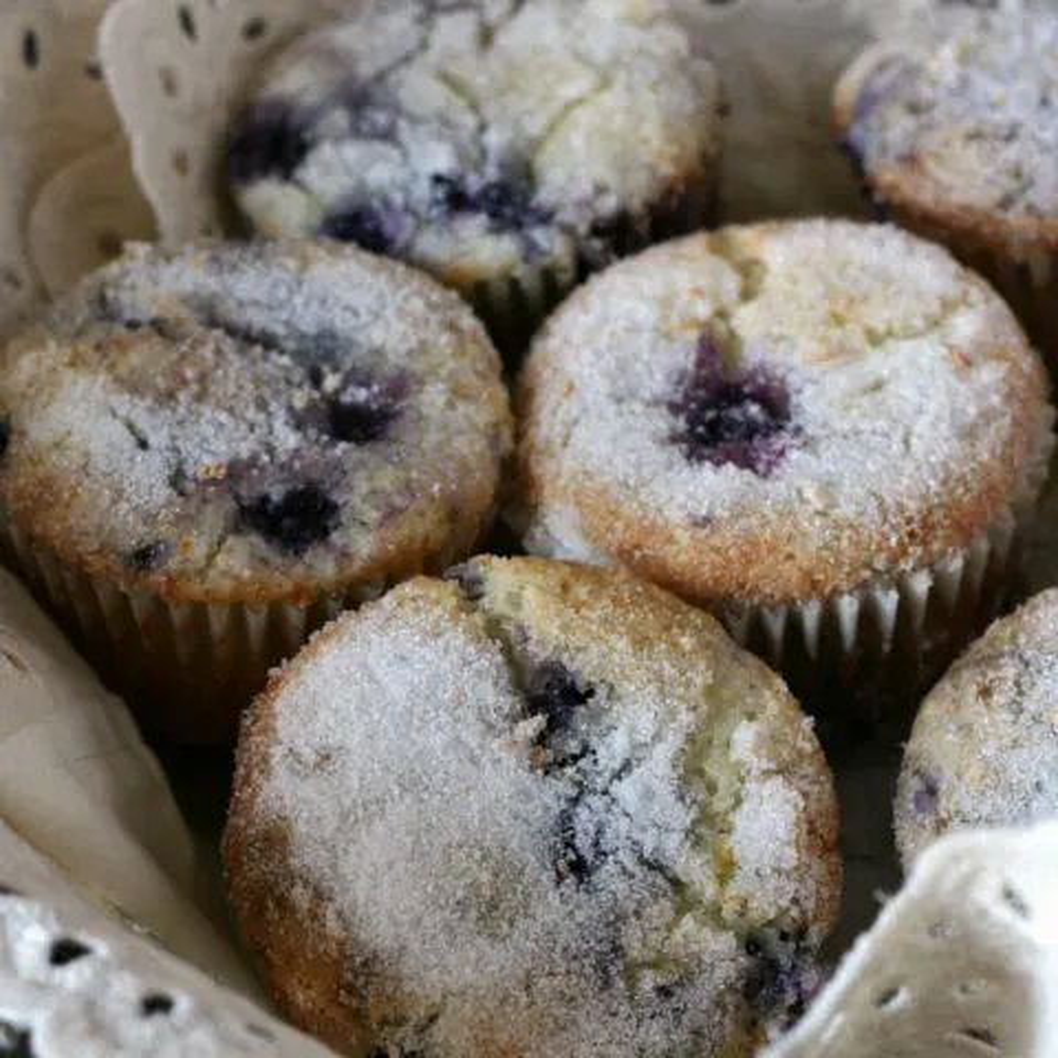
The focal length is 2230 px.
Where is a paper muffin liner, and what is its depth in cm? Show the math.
Position in the image: (882, 618)
Opposite edges: (759, 655), (1010, 578)
Apparent size = √((1010 - 759)² + (655 - 578)²) = 263 px
Physical size ≈ 3.5 cm
Depth = focal length × physical size / apparent size = 2230 × 3.5 / 263 = 29.7 cm
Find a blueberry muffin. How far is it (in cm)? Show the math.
Position in the image: (787, 433)
Opposite edges: (519, 397), (1043, 468)
Apparent size = √((1043 - 519)² + (468 - 397)²) = 529 px
Physical size ≈ 7.0 cm
Depth = focal length × physical size / apparent size = 2230 × 7.0 / 529 = 29.5 cm
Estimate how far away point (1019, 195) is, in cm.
32.9
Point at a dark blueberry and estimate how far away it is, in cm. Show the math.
Position in the image: (732, 415)
Opposite edges: (693, 366), (776, 466)
Apparent size = √((776 - 693)² + (466 - 366)²) = 130 px
Physical size ≈ 1.7 cm
Depth = focal length × physical size / apparent size = 2230 × 1.7 / 130 = 29.2 cm
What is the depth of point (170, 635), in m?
0.290
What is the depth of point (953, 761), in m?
0.265
